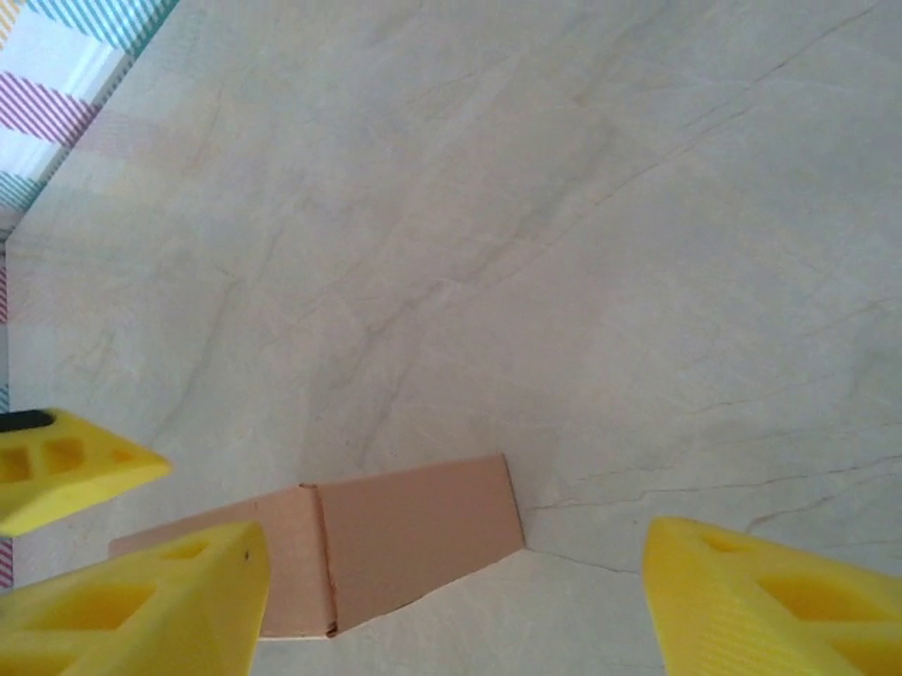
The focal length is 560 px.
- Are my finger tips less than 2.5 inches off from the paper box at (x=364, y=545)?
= No
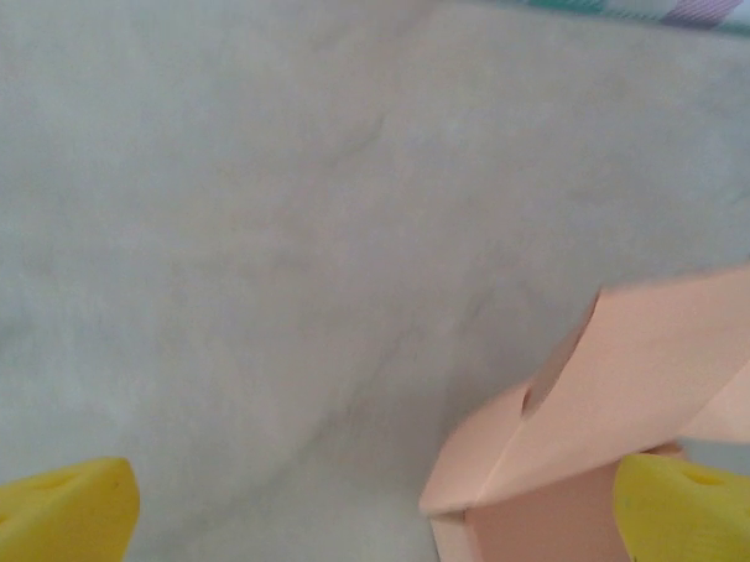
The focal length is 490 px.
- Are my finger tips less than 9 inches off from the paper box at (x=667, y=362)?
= Yes
